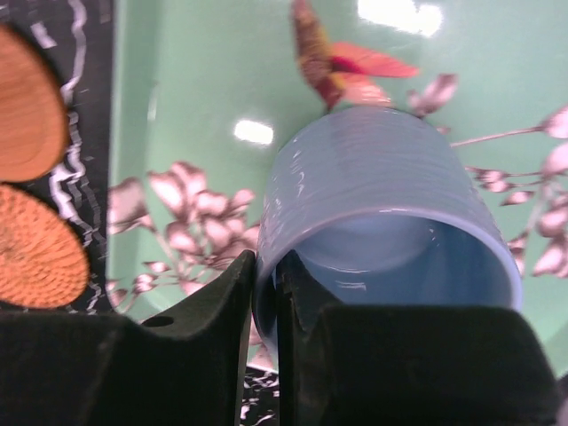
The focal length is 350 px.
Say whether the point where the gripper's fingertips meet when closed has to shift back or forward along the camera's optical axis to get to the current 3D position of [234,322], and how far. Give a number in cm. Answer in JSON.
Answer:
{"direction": "back", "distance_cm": 4.6}

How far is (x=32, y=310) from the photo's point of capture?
0.889ft

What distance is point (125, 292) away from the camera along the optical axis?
9.34 inches

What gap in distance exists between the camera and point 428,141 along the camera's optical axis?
151mm

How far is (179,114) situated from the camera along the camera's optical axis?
0.18 m

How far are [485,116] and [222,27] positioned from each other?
12.9 cm

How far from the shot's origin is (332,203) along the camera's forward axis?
4.62 inches

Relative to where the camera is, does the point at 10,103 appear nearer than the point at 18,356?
No

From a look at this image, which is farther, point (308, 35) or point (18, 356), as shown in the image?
point (308, 35)

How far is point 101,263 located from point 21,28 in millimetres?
145

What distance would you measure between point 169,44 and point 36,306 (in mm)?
228

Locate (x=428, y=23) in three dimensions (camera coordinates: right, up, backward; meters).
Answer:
(0.061, 0.082, -0.146)

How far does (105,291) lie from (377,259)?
0.653ft

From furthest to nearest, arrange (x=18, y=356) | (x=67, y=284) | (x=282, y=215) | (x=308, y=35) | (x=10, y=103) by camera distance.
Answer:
(x=67, y=284)
(x=10, y=103)
(x=308, y=35)
(x=282, y=215)
(x=18, y=356)

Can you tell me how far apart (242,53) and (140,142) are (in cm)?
7.1

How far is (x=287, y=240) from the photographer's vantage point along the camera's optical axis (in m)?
0.12

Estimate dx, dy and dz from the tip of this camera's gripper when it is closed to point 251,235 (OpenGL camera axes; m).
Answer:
(-0.012, 0.005, -0.064)

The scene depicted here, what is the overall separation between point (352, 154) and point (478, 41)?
0.08 meters

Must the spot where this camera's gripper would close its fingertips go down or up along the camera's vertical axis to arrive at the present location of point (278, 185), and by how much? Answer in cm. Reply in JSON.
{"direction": "up", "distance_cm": 3.1}

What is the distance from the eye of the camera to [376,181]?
0.12m

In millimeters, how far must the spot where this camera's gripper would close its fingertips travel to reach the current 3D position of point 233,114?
75

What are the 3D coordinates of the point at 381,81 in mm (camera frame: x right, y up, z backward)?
(44, 62, -160)

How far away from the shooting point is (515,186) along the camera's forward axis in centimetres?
18.1

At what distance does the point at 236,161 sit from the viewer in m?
0.19

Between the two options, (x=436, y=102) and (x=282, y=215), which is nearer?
(x=282, y=215)

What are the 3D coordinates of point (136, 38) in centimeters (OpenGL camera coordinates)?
(-6.6, 7.8, -15.3)

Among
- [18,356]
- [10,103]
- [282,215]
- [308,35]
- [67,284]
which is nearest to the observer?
[18,356]
